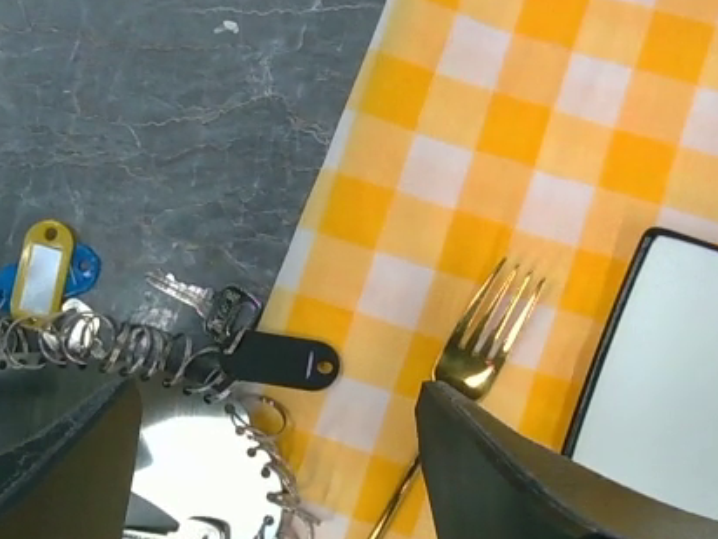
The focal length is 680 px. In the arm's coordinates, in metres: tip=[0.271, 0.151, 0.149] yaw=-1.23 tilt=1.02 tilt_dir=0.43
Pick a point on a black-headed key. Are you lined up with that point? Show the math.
Black-headed key: at (286, 356)
Going straight down, the gripper lands at: (323, 397)
Error right in the picture ≈ -0.015 m
Error up in the picture ≈ 0.016 m
Picture right, in the arm's axes = (cos(yaw), sin(yaw)) = (cos(-1.23), sin(-1.23)) = (0.334, -0.942)
Picture up, in the arm's axes = (-sin(yaw), cos(yaw)) = (0.942, 0.334)
Move = error right · picture right + error up · picture up = -0.015 · (0.334, -0.942) + 0.016 · (0.942, 0.334) = (0.010, 0.019) m
New position = tip + move = (0.271, 0.151) + (0.010, 0.019) = (0.281, 0.170) m
Distance to move = √(0.010² + 0.019²) = 0.021 m
Lined up (within 0.02 m)? 0.021 ≥ 0.02, so no
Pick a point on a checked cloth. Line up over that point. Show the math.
Checked cloth: at (603, 89)
Going straight down, the gripper lands at: (323, 397)
Error right in the picture ≈ 0.116 m
Error up in the picture ≈ 0.122 m
Picture right, in the arm's axes = (cos(yaw), sin(yaw)) = (cos(-1.23), sin(-1.23)) = (0.334, -0.942)
Picture up, in the arm's axes = (-sin(yaw), cos(yaw)) = (0.942, 0.334)
Move = error right · picture right + error up · picture up = 0.116 · (0.334, -0.942) + 0.122 · (0.942, 0.334) = (0.154, -0.069) m
New position = tip + move = (0.271, 0.151) + (0.154, -0.069) = (0.425, 0.082) m
Distance to move = √(0.154² + (-0.069)²) = 0.169 m
Lined up already (within 0.02 m)? 0.169 ≥ 0.02, so no
